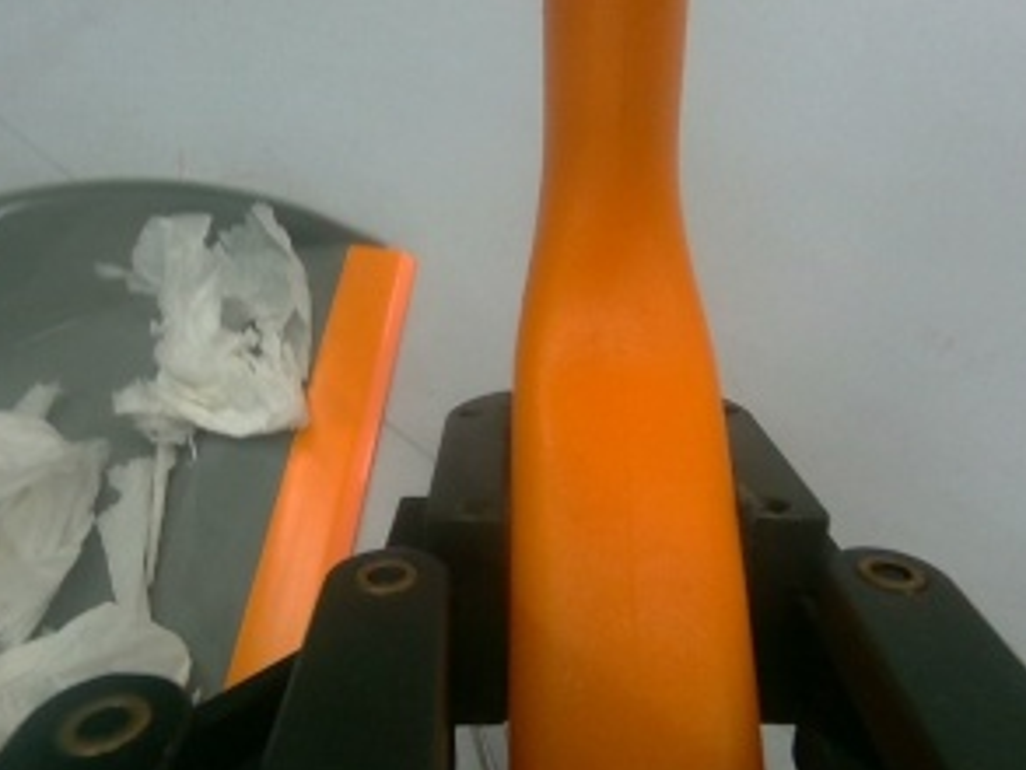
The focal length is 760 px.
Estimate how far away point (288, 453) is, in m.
0.171
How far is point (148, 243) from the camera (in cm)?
19.2
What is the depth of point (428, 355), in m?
0.181
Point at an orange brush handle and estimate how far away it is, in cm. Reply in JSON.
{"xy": [635, 754], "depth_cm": 6.4}
